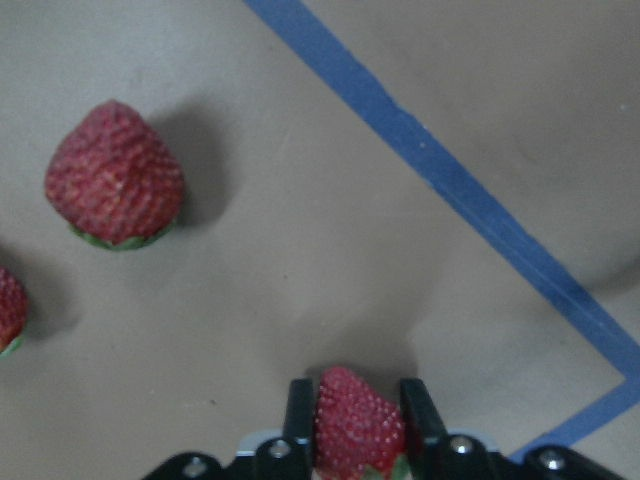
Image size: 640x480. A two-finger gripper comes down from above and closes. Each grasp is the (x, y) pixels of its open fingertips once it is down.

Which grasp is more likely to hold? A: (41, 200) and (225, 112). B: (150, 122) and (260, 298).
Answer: A

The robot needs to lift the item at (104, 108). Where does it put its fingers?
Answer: [[78, 73], [191, 262]]

